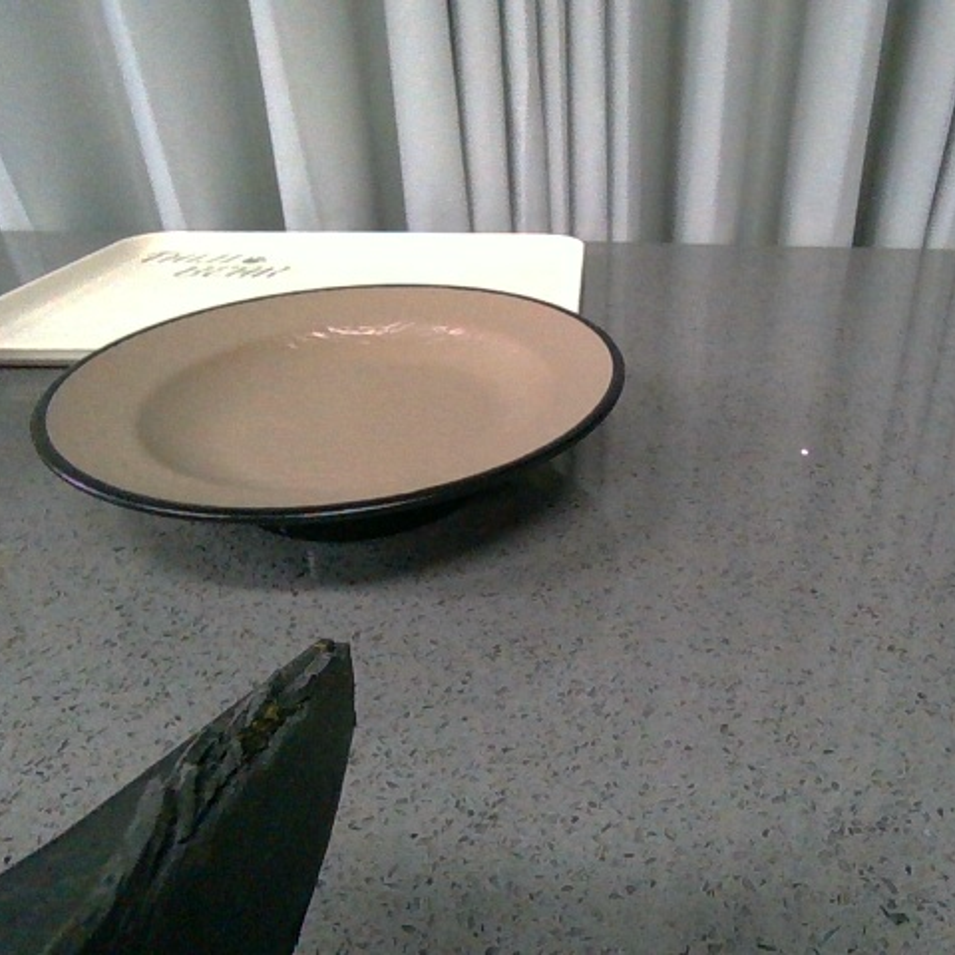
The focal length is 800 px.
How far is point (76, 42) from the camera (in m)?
0.679
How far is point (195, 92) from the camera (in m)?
0.676
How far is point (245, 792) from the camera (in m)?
0.074
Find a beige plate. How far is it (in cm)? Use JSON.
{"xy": [315, 408], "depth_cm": 35.5}
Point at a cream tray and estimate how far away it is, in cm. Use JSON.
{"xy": [96, 299], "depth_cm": 54.4}
